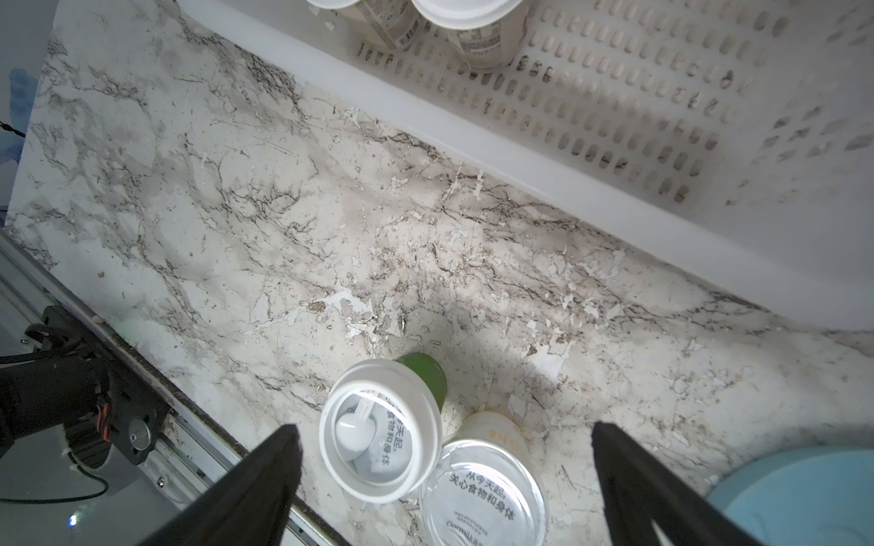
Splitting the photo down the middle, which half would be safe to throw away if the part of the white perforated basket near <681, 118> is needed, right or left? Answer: left
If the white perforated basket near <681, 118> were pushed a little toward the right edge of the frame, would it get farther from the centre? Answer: yes
